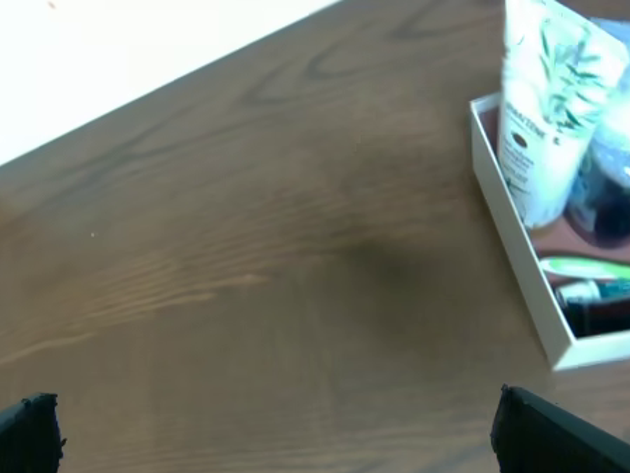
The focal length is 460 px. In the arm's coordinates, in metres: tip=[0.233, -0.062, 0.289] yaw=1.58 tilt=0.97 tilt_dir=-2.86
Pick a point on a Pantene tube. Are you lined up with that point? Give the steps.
Pantene tube: at (567, 58)
Where the gripper would land if lowered vertically: (410, 462)
Gap right in the image ≈ 0.116 m
Gap up in the image ≈ 0.170 m
Image right, in the arm's axes = (cos(yaw), sin(yaw)) = (cos(1.58), sin(1.58)) = (-0.009, 1.000)
Image up, in the arm's axes = (-sin(yaw), cos(yaw)) = (-1.000, -0.009)
Move = gap right × image right + gap up × image up = 0.116 × (-0.009, 1.000) + 0.170 × (-1.000, -0.009) = (-0.171, 0.114) m
New position = tip + move = (0.233, -0.062) + (-0.171, 0.114) = (0.062, 0.052) m
Distance to move = √((-0.171)² + 0.114²) = 0.206 m
Lined up (within 0.02 m)? 0.206 ≥ 0.02, so no
